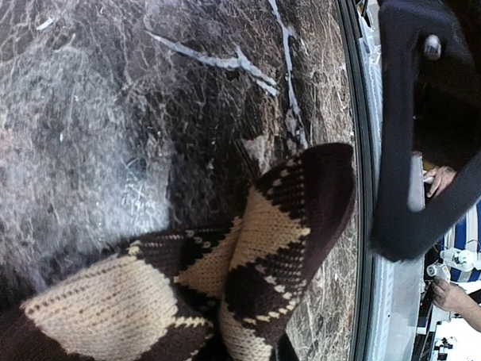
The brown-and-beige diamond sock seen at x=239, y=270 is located 3.8 centimeters from the end effector's fingertips.
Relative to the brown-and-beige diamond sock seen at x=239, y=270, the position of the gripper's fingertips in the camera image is lower.
